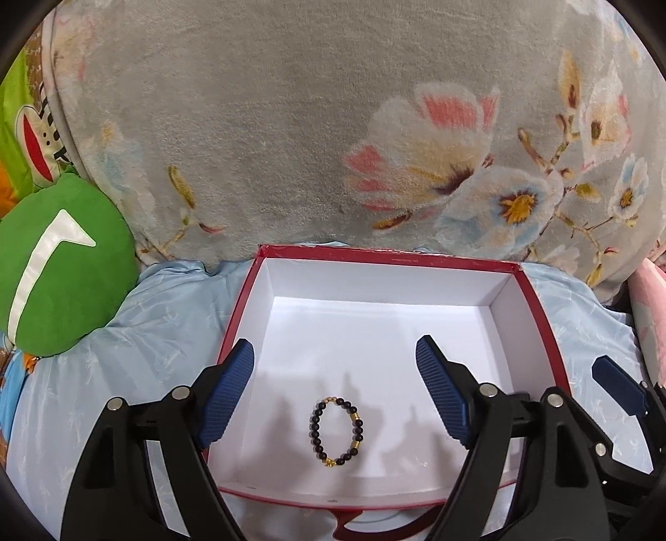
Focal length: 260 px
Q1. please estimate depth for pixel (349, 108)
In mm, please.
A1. Close to 220 millimeters.

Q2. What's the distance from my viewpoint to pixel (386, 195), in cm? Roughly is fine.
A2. 31 centimeters or so.

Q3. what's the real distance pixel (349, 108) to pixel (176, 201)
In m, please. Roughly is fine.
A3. My estimate is 0.26 meters.

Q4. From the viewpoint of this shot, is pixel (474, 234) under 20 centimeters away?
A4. no

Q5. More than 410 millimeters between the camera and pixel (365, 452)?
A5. no

